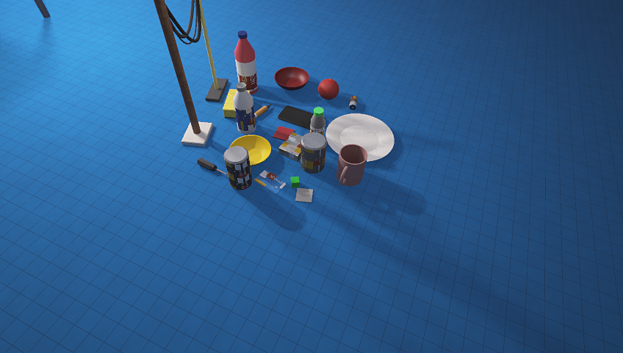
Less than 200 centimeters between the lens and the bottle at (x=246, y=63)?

Yes

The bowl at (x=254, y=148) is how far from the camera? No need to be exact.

Somewhere near 111 centimeters.

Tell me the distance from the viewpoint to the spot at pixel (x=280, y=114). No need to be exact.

The depth is 122 centimeters.

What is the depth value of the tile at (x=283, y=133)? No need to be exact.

The tile at (x=283, y=133) sits about 116 centimeters away.

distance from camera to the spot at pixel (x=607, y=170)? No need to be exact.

Around 112 centimeters.

